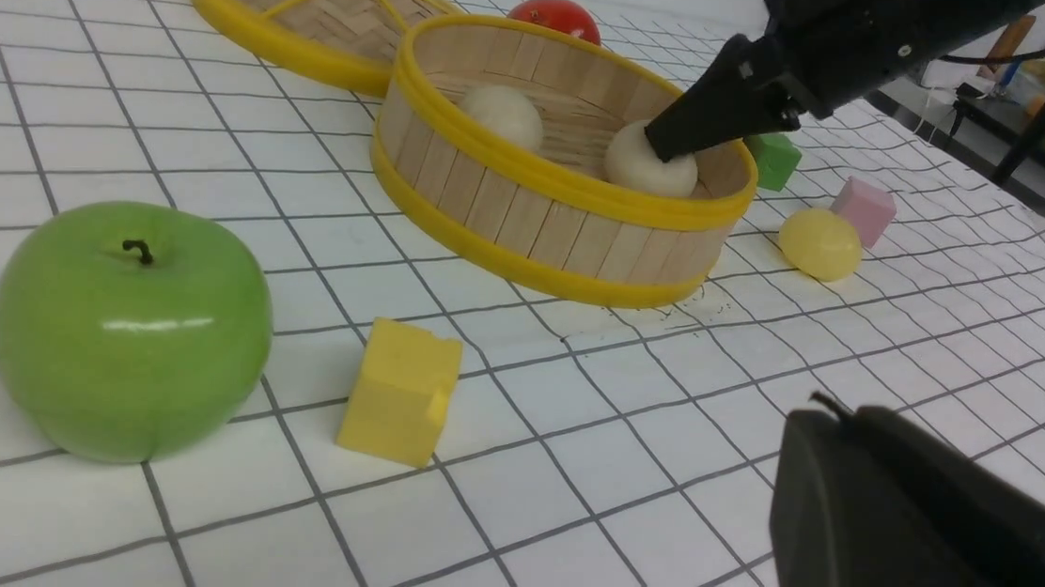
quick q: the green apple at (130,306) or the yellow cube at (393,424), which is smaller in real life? yellow cube
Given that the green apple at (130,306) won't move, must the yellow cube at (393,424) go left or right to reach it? left
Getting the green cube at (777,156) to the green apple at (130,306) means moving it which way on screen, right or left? left
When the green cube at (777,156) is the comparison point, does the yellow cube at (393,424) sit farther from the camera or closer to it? closer
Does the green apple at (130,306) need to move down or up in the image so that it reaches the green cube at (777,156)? up
